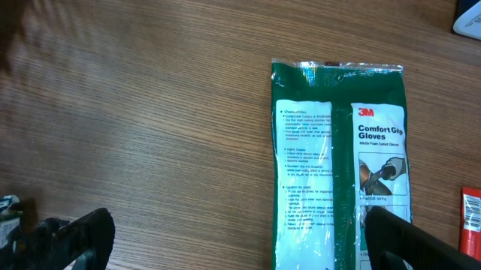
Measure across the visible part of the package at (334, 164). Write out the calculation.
Actual size: about 12.7 cm
Edges: (274, 165), (407, 164)
Apparent size = sqrt((407 - 274)^2 + (165 - 164)^2) = 133 px
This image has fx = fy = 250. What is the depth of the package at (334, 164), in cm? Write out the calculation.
Depth = focal length * actual size / apparent size = 250 * 12.7 / 133 = 23.9 cm
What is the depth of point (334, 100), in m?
0.23
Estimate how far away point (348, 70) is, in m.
0.25
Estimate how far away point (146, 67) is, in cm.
23.9
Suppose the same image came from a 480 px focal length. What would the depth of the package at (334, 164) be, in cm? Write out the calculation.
Depth = focal length * actual size / apparent size = 480 * 12.7 / 133 = 45.8 cm
